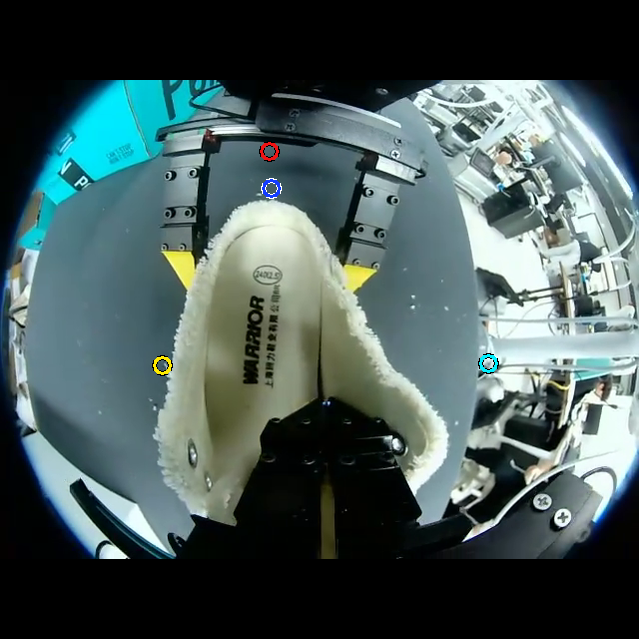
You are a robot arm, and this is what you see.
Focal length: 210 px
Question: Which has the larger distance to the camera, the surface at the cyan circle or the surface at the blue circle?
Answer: surface at the cyan circle

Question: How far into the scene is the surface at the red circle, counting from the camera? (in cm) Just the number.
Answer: 15.1

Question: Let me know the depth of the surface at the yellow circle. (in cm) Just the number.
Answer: 11.7

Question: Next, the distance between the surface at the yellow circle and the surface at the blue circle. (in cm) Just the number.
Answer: 16.7

